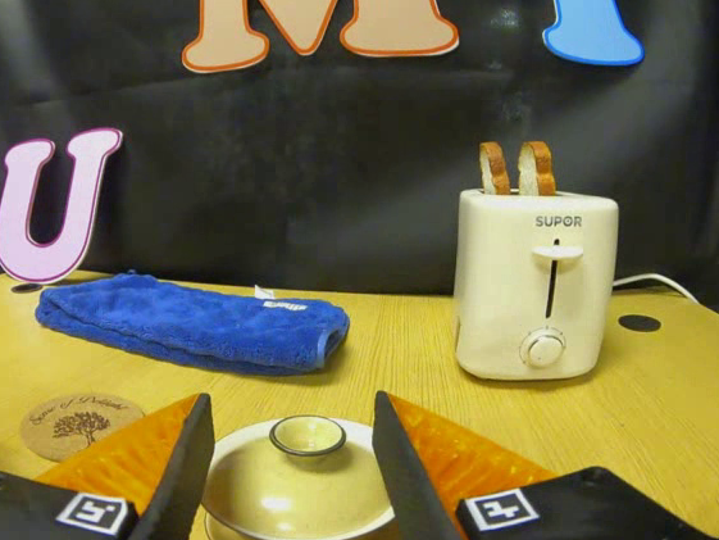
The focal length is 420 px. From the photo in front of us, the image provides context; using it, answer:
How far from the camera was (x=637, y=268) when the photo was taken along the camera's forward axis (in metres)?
0.590

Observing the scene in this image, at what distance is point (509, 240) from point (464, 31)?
0.400m

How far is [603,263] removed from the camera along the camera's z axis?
309mm

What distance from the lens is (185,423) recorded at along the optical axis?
0.117 meters

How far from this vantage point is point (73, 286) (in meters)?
0.442

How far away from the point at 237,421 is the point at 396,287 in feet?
1.317

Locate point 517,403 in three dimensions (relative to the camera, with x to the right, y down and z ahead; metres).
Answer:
(0.139, 0.133, 0.324)

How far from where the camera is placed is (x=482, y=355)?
35.6 cm

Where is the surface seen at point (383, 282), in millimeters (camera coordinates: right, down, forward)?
(39, 23, 648)

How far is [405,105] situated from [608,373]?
467mm

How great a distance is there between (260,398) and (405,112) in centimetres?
46.2

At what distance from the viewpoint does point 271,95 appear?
0.543m

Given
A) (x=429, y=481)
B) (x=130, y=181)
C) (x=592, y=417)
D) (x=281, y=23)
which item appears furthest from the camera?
(x=130, y=181)

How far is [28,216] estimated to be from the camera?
607 mm

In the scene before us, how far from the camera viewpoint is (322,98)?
542 millimetres

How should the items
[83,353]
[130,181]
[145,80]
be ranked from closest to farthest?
[83,353], [145,80], [130,181]

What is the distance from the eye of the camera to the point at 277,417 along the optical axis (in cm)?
30.4

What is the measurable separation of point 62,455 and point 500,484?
27.0cm

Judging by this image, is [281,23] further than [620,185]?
No

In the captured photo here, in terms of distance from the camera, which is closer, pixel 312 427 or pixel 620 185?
pixel 312 427

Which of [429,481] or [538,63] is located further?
[538,63]

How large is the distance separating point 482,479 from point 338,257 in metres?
0.557

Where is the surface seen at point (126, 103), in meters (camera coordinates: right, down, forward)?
(-0.388, -0.313, 0.558)
